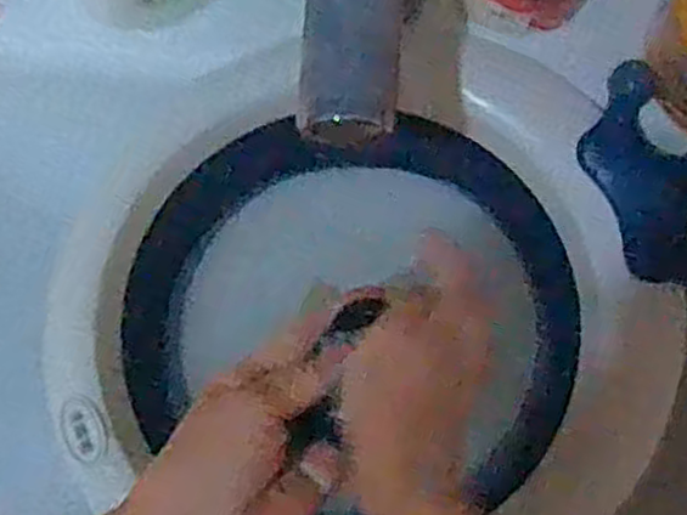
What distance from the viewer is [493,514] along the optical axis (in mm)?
444

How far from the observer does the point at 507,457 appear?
1.485ft

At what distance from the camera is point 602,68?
453 mm

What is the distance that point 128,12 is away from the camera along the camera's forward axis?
48.3 cm

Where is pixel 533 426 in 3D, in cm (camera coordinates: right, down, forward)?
(10.2, 9.1, 45.2)

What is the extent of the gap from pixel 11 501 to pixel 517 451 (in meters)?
0.248

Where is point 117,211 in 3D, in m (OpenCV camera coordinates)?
(-0.112, -0.023, 0.467)

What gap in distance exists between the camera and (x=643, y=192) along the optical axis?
44.2 centimetres

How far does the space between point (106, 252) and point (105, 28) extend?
12.3 centimetres

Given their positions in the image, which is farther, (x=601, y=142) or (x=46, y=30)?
(x=46, y=30)

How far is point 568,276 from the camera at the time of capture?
17.99 inches

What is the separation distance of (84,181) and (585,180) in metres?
0.264

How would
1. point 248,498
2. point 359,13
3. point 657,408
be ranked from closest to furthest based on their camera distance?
1. point 248,498
2. point 657,408
3. point 359,13

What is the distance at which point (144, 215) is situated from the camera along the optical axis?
474 millimetres

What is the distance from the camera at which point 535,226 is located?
468mm

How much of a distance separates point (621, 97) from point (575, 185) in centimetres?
5.3

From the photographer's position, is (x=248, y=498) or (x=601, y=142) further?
(x=601, y=142)

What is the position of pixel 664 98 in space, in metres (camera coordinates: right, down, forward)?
(0.173, -0.086, 0.442)

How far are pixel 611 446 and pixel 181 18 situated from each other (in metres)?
0.317

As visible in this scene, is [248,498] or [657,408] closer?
[248,498]

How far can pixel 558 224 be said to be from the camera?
1.509 feet

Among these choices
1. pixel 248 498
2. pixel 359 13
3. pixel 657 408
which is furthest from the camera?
pixel 359 13

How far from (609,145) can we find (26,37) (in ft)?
1.046
